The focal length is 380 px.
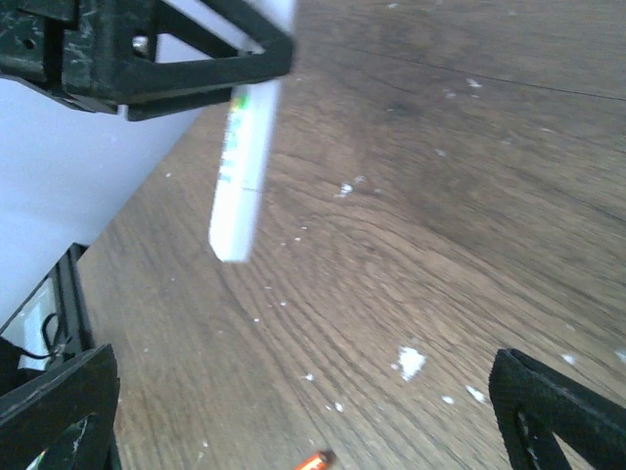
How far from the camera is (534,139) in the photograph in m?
0.268

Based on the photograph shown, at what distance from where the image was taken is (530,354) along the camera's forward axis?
0.212 m

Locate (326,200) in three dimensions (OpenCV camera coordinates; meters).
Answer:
(0.014, -0.032, 0.355)

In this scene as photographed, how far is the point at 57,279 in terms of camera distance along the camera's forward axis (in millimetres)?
600

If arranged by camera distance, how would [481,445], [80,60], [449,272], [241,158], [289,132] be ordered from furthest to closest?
[289,132] → [449,272] → [481,445] → [241,158] → [80,60]

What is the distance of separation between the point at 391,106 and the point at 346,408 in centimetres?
26.8

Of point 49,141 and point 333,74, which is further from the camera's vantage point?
point 49,141

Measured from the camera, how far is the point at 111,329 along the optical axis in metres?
0.458

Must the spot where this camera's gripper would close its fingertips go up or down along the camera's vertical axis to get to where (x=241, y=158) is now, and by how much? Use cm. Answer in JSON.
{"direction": "up", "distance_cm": 7.0}

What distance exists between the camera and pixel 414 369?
0.799 feet

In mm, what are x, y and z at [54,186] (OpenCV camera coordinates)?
(-393, -74, 578)

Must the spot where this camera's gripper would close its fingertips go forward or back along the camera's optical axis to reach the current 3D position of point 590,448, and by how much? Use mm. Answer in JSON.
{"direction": "back", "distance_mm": 32}

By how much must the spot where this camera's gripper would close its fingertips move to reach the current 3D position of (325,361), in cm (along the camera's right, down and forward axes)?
(0.9, 5.9, 18.6)

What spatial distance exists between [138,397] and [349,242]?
0.263 m

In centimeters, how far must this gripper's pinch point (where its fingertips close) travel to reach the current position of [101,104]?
12.5

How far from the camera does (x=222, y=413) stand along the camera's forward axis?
0.311 m

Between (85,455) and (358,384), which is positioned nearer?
(85,455)

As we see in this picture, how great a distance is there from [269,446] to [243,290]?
13.7 cm

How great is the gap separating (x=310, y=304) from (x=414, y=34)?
0.296 metres

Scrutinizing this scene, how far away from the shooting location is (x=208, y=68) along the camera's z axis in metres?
0.152

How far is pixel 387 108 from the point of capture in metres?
0.365

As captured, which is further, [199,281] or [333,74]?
[333,74]

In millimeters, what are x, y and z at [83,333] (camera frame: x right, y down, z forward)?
(-290, 125, 482)

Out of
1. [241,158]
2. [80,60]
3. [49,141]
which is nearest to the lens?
[80,60]

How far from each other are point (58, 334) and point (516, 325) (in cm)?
54.8

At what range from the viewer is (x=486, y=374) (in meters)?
0.220

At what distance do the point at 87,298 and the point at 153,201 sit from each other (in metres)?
0.161
